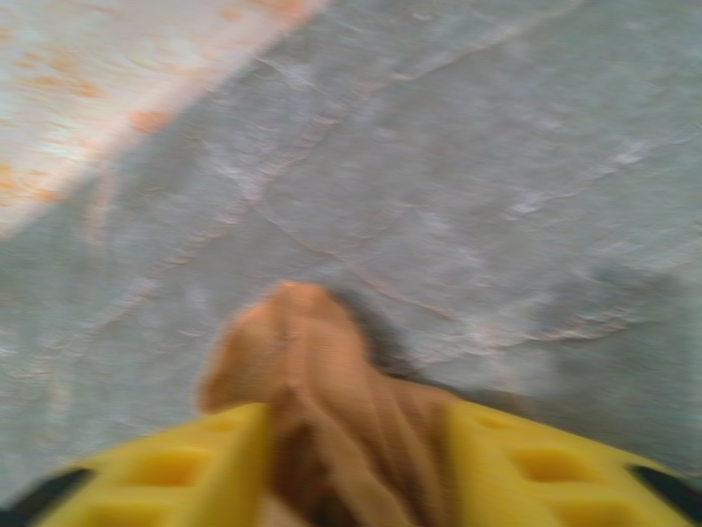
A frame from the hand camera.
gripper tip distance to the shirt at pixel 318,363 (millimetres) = 16
